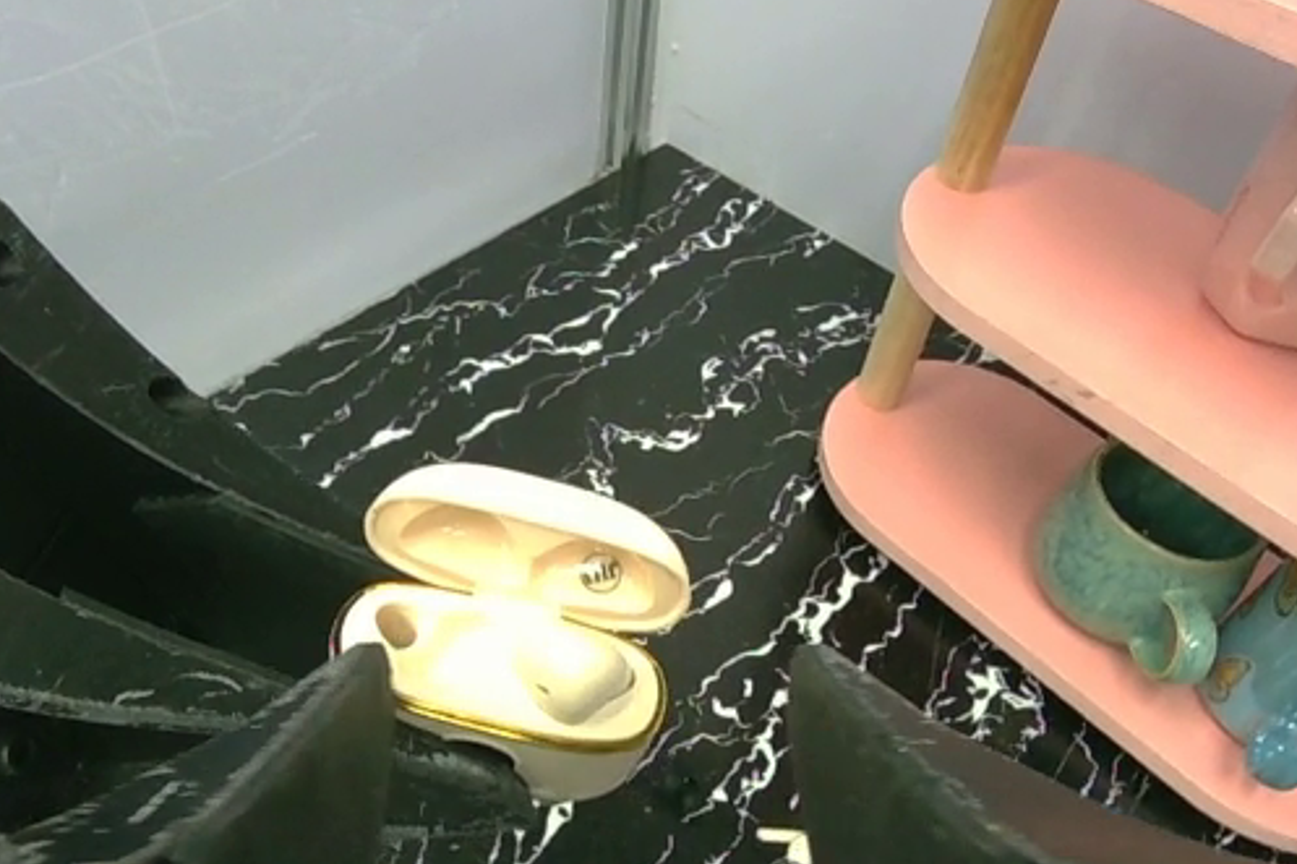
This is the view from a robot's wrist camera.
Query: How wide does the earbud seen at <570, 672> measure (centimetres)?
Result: Close to 1.4 centimetres.
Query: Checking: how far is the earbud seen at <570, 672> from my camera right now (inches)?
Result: 6.1 inches.
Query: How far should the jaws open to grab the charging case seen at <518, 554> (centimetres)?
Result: Probably around 4.9 centimetres.
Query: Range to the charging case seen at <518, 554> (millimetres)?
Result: Around 163 millimetres.
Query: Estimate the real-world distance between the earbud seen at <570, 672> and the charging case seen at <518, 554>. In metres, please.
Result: approx 0.021 metres
